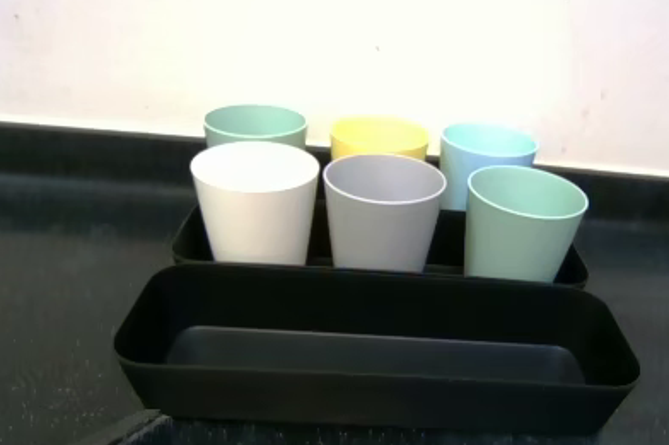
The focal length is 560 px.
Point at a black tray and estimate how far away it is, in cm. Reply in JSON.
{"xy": [256, 343], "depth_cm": 33.9}
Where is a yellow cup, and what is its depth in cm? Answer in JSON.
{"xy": [362, 133], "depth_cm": 45.7}
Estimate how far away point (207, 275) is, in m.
0.324
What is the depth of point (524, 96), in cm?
46.2
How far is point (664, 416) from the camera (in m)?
0.324
